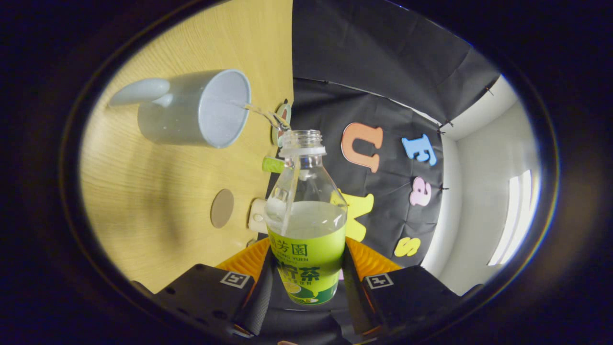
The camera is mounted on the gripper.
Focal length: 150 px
Along the viewing direction, how far away is the point at (359, 98)? Answer in m.

0.850 metres

Could you estimate how far the point at (398, 162) is from the camera? Answer in m.

0.896 metres

At what distance from the camera does the point at (334, 167) appear? Answer in m.

0.826 metres

Need depth of the point at (342, 189) from the camera. Answer in m.

0.828 metres

From this vantage point, how far off is the point at (360, 216)? Answer in m.

0.834 metres

From this vantage point, how far off is the point at (321, 72)? Answer in m.

0.743 metres

Distance, the point at (359, 98) to the point at (321, 72)? Answer in m.

0.317 metres

